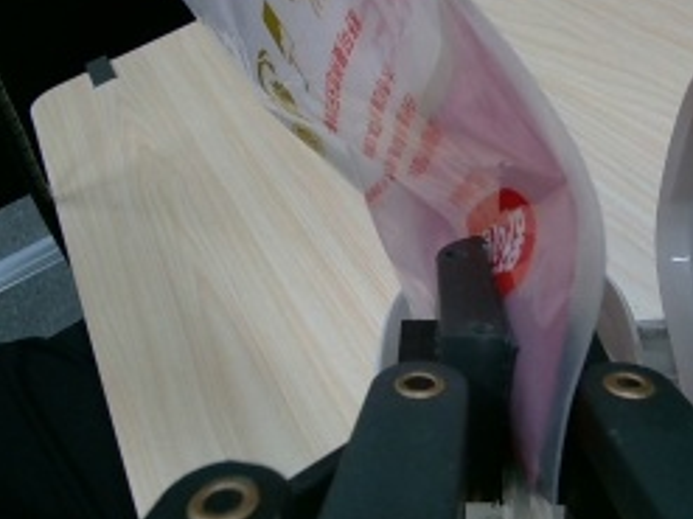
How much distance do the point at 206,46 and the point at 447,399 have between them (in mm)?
538

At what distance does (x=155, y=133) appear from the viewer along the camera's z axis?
0.483 meters

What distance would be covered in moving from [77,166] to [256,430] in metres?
0.285

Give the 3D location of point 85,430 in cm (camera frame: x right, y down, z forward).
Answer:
(-16.7, 11.1, 42.5)

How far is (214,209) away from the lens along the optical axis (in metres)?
0.407

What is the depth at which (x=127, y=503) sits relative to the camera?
401mm

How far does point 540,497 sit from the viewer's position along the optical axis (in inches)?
2.94

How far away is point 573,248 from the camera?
75mm

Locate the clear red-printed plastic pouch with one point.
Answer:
(433, 93)

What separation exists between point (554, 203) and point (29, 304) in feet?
4.699

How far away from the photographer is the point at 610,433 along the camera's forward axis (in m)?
0.062

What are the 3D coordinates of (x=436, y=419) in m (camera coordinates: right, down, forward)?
(0.010, 0.017, 0.066)

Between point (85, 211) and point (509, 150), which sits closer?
point (509, 150)

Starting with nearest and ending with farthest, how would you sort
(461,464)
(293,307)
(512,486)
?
(461,464) < (512,486) < (293,307)

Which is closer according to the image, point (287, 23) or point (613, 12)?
point (287, 23)

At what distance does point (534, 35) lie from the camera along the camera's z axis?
43.0cm

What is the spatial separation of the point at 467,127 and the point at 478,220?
2.0cm

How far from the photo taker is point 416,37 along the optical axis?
0.098 meters
